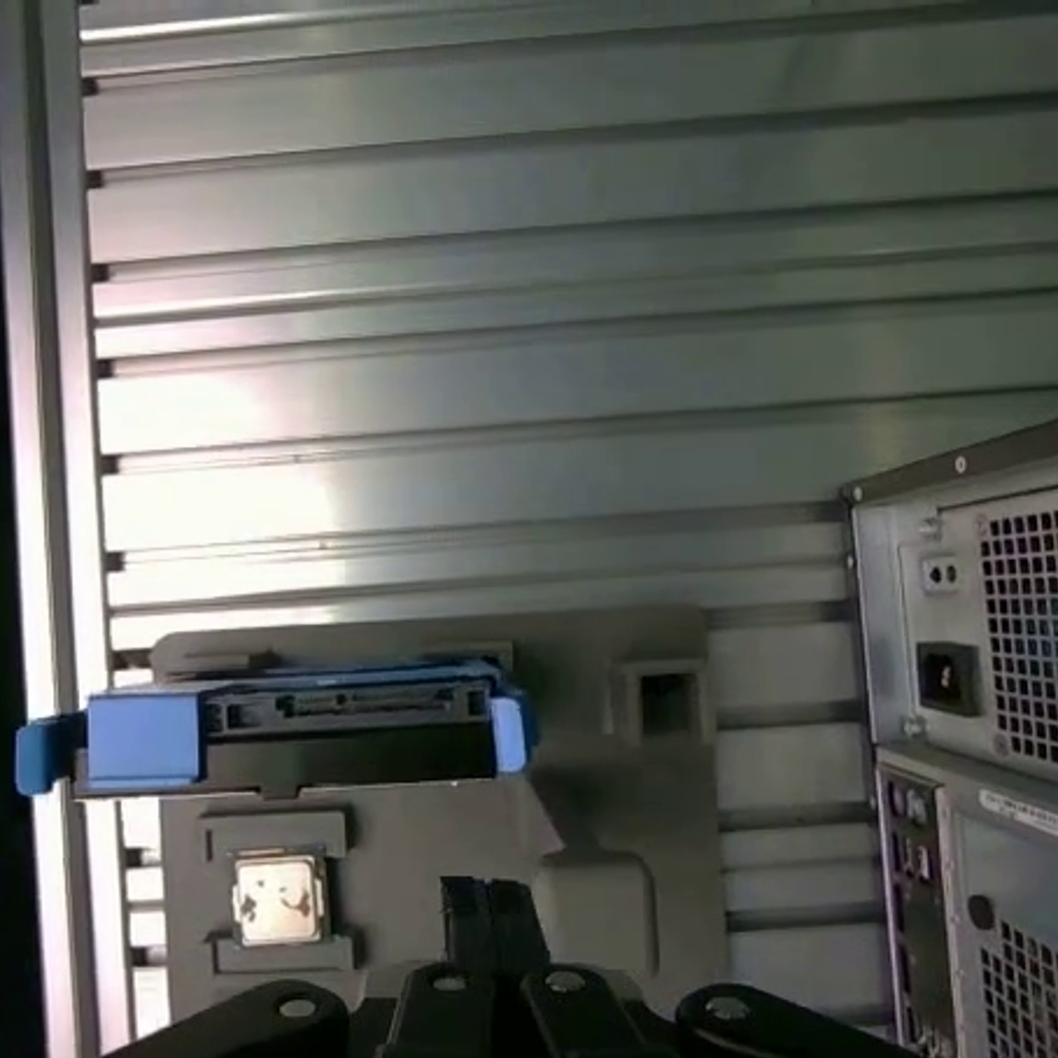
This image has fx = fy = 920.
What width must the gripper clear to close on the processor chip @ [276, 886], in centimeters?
About 3.4 centimeters across.

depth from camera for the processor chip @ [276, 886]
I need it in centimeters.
Its depth is about 34.8 centimeters.

